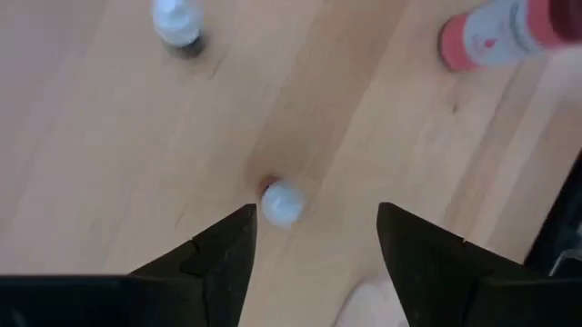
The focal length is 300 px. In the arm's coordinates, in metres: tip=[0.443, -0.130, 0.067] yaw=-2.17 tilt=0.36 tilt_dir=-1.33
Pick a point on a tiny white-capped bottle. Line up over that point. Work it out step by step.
Tiny white-capped bottle: pixel (283, 204)
Spot straight below the gripper: (301, 203)
Offset right in the picture: about -0.008 m
Offset up in the picture: about -0.001 m
Picture right, in the arm's axes = (cos(yaw), sin(yaw)) = (cos(-2.17), sin(-2.17)) = (-0.564, -0.826)
Picture up, in the arm's axes = (-sin(yaw), cos(yaw)) = (0.826, -0.564)
Move = offset right * picture right + offset up * picture up = -0.008 * (-0.564, -0.826) + (-0.001) * (0.826, -0.564) = (0.004, 0.007) m
Target = tip + move = (0.443, -0.130) + (0.004, 0.007) = (0.447, -0.123) m
Length of the move = sqrt(0.004^2 + 0.007^2) = 0.008 m
Lined up before the move (within 0.02 m)? 0.008 < 0.02, so yes
